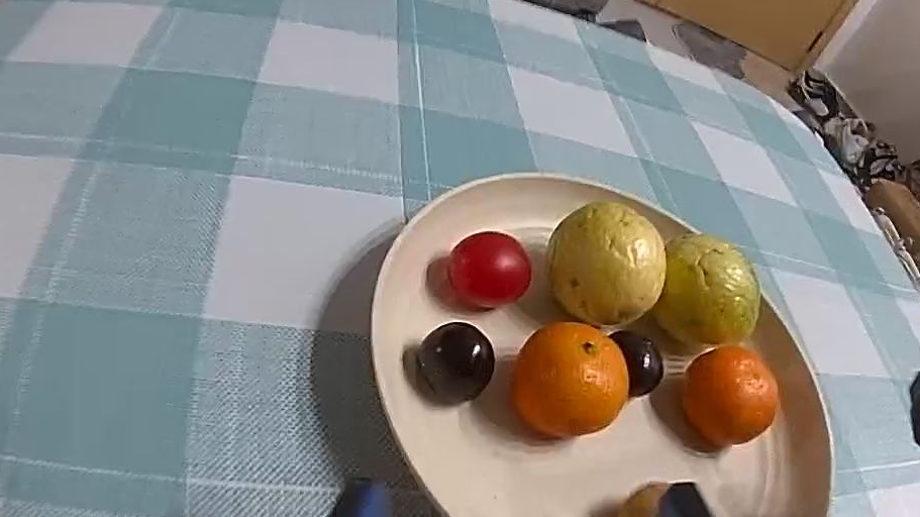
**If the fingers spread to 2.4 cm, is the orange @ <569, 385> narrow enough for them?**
Nope

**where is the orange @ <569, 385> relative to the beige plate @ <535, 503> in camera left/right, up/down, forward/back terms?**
Right: 1 cm, up: 5 cm, back: 0 cm

